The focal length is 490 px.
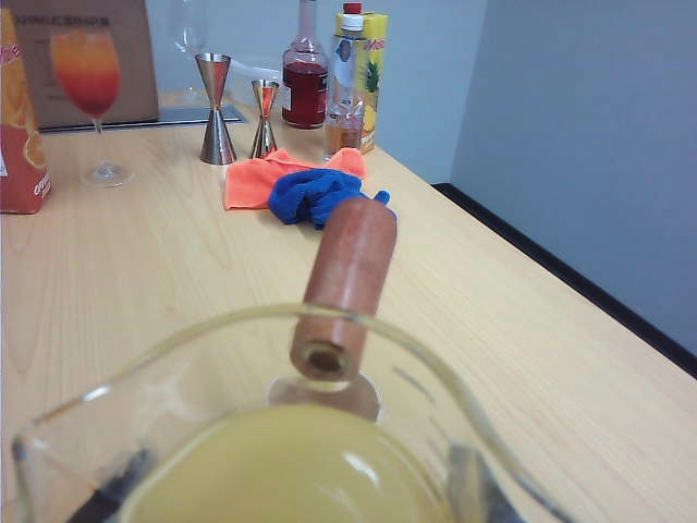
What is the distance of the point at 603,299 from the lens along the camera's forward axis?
76.30 inches

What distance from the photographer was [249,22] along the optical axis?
1.779 m

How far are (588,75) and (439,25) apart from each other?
67.8 cm

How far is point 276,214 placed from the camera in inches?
26.67

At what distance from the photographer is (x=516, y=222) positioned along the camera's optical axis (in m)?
2.272

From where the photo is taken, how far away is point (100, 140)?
848mm

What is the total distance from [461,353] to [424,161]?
6.942ft

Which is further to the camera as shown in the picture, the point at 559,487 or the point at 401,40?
the point at 401,40

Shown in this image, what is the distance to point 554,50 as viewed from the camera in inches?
74.43

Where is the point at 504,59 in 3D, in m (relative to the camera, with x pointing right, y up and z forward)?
(0.640, 0.856, 2.125)

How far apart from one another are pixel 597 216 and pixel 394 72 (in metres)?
1.022

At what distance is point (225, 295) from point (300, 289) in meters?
0.081

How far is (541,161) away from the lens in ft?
6.763

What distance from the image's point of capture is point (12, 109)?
0.584 m

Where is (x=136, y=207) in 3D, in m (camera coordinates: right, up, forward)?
(-0.300, 0.072, 0.684)

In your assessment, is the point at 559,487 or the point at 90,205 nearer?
the point at 559,487

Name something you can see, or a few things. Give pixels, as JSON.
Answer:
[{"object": "liquid", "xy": [283, 470]}]

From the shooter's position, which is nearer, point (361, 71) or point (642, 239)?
point (361, 71)
